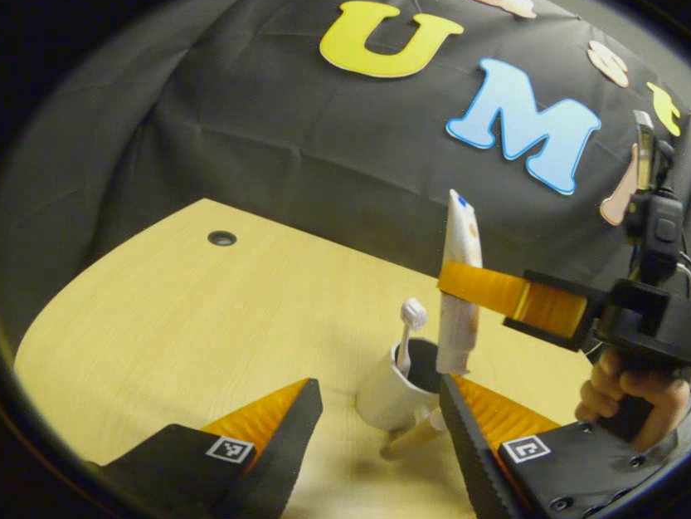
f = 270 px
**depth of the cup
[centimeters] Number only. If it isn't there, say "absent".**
22.2

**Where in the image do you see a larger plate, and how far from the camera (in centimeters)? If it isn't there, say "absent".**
absent

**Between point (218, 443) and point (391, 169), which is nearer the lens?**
point (218, 443)

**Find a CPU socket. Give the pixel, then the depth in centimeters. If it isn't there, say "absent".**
absent

